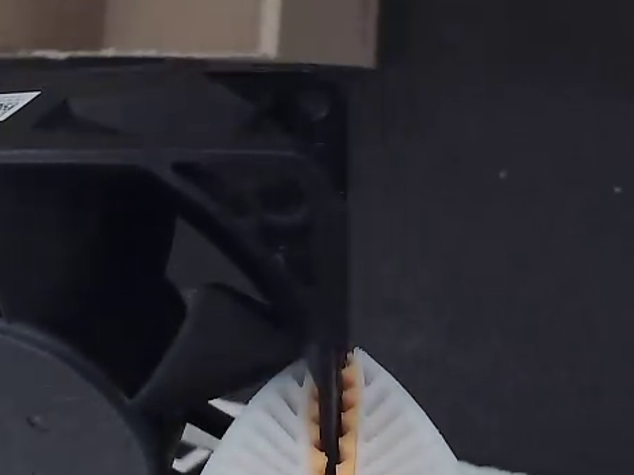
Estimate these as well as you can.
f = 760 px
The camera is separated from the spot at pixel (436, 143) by 32.4 centimetres.
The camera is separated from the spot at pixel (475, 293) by 32.7 centimetres.
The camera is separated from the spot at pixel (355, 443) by 11.9 centimetres.
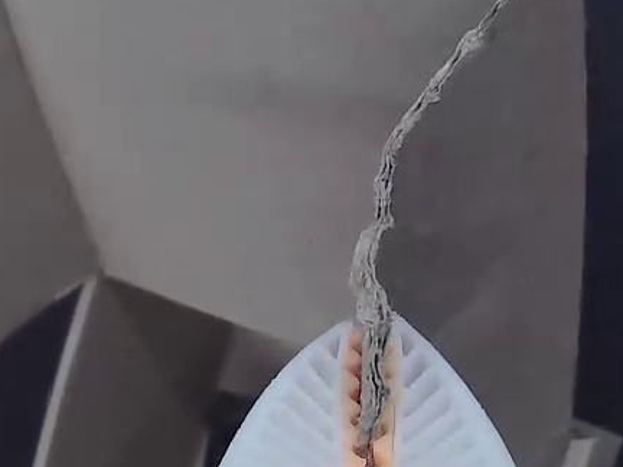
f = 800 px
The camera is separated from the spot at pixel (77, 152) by 23.7 centimetres.
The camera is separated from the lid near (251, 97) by 19.0 centimetres.
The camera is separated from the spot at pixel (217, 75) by 19.1 centimetres.
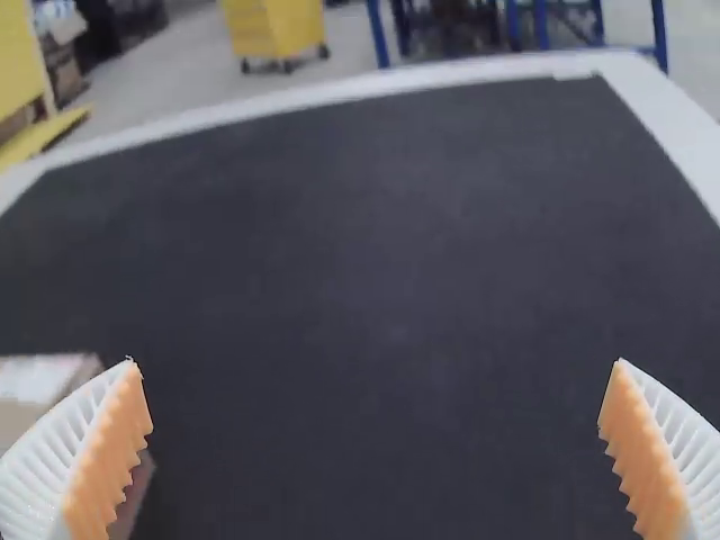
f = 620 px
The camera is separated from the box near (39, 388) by 30.1 centimetres.
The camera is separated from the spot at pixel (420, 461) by 34.4 centimetres.
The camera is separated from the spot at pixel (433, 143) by 75.8 centimetres.
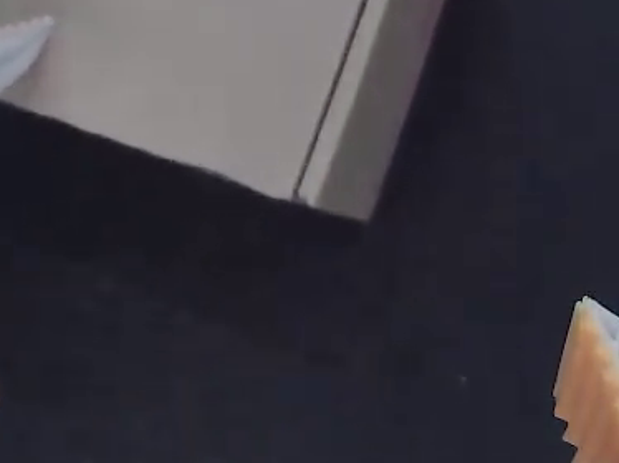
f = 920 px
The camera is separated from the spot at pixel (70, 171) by 38.7 centimetres.
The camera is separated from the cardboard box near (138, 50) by 28.3 centimetres.
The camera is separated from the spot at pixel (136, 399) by 37.3 centimetres.
